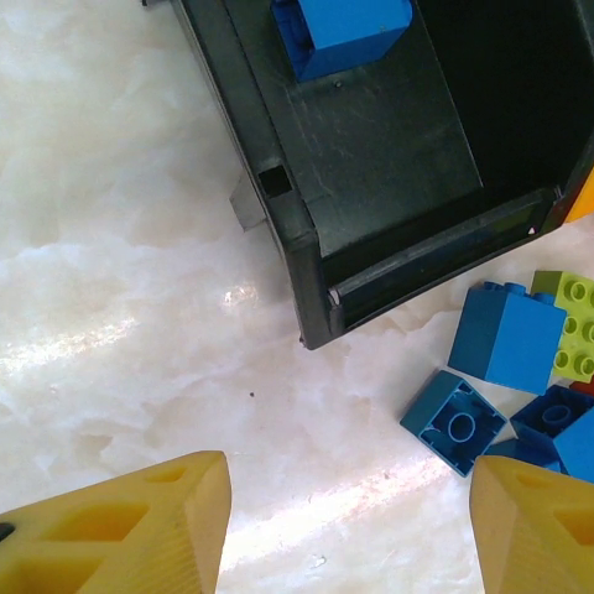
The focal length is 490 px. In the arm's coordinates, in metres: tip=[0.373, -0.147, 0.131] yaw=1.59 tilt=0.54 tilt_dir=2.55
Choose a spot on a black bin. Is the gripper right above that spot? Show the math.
Black bin: at (255, 161)
Spot straight below the gripper: (260, 376)
Gap right in the picture ≈ -0.014 m
Gap up in the picture ≈ 0.068 m
Picture right, in the arm's axes = (cos(yaw), sin(yaw)) = (cos(1.59), sin(1.59)) = (-0.019, 1.000)
Picture up, in the arm's axes = (-sin(yaw), cos(yaw)) = (-1.000, -0.019)
Move = gap right × picture right + gap up × picture up = -0.014 × (-0.019, 1.000) + 0.068 × (-1.000, -0.019) = (-0.068, -0.015) m
New position = tip + move = (0.373, -0.147) + (-0.068, -0.015) = (0.305, -0.162) m
Length of the move = √((-0.068)² + (-0.015)²) = 0.070 m
Lined up (within 0.02 m)? 0.070 ≥ 0.02, so no
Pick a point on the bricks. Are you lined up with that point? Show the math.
Bricks: at (541, 359)
Spot straight below the gripper: (260, 376)
Gap right in the picture ≈ 0.114 m
Gap up in the picture ≈ 0.007 m
Picture right, in the arm's axes = (cos(yaw), sin(yaw)) = (cos(1.59), sin(1.59)) = (-0.019, 1.000)
Picture up, in the arm's axes = (-sin(yaw), cos(yaw)) = (-1.000, -0.019)
Move = gap right × picture right + gap up × picture up = 0.114 × (-0.019, 1.000) + 0.007 × (-1.000, -0.019) = (-0.009, 0.114) m
New position = tip + move = (0.373, -0.147) + (-0.009, 0.114) = (0.364, -0.033) m
Length of the move = √((-0.009)² + 0.114²) = 0.114 m
Lined up (within 0.02 m)? 0.114 ≥ 0.02, so no
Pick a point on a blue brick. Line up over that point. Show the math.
Blue brick: at (337, 31)
Spot straight below the gripper: (260, 376)
Gap right in the picture ≈ 0.020 m
Gap up in the picture ≈ 0.127 m
Picture right, in the arm's axes = (cos(yaw), sin(yaw)) = (cos(1.59), sin(1.59)) = (-0.019, 1.000)
Picture up, in the arm's axes = (-sin(yaw), cos(yaw)) = (-1.000, -0.019)
Move = gap right × picture right + gap up × picture up = 0.020 × (-0.019, 1.000) + 0.127 × (-1.000, -0.019) = (-0.127, 0.018) m
New position = tip + move = (0.373, -0.147) + (-0.127, 0.018) = (0.246, -0.129) m
Length of the move = √((-0.127)² + 0.018²) = 0.128 m
Lined up before moving (within 0.02 m)? 0.128 ≥ 0.02, so no
